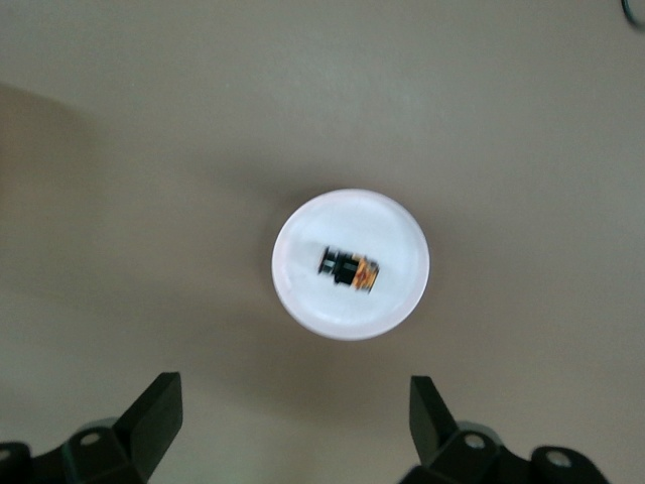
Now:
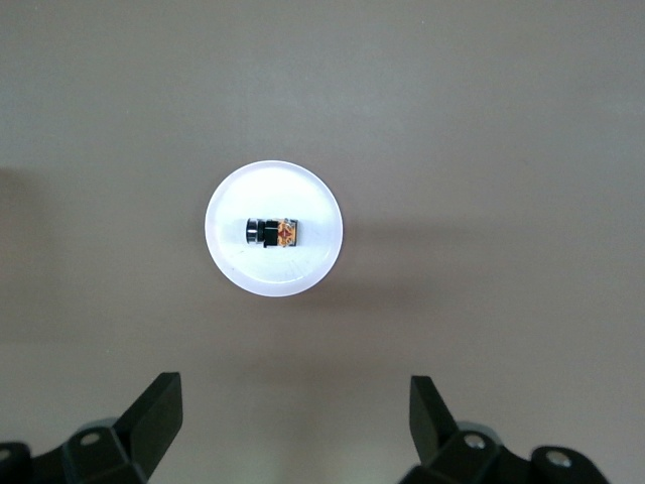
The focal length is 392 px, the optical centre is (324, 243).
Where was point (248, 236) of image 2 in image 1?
[322, 267]
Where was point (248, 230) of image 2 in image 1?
[324, 260]
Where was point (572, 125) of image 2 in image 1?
out of view
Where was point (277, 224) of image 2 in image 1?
[358, 264]
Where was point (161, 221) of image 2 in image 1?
[227, 216]
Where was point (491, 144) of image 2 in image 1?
[611, 248]
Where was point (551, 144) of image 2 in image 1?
out of view
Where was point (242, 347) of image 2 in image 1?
[270, 369]
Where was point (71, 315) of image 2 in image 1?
[95, 282]
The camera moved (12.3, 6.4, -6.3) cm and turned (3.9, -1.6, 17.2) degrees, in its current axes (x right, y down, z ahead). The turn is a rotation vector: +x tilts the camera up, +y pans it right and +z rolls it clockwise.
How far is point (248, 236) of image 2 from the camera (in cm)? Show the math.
Match in image 1: (322, 267)
Lens distortion: small
Corrected for the turn = (322, 267) rotated by (-3.9, 1.6, -17.2) degrees = (344, 291)
Disparity in x = 344 - 248 = 96 px
Pixels from centre = 344 - 324 = 20 px
Depth = (focal length * move right - pixels from centre * move ahead) / disparity = (392 * 12.3 - 20 * (-6.3)) / 96 = (4821.6 - (-126)) / 96 = 4947.6 / 96 = 51.5 cm
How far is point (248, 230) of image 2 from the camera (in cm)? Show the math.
Match in image 1: (324, 260)
Lens distortion: small
Corrected for the turn = (324, 260) rotated by (-3.9, 1.6, -17.2) degrees = (344, 284)
Disparity in x = 344 - 248 = 96 px
Pixels from centre = 344 - 324 = 20 px
Depth = (focal length * move right - pixels from centre * move ahead) / disparity = (392 * 12.3 - 20 * (-6.3)) / 96 = (4821.6 - (-126)) / 96 = 4947.6 / 96 = 51.5 cm
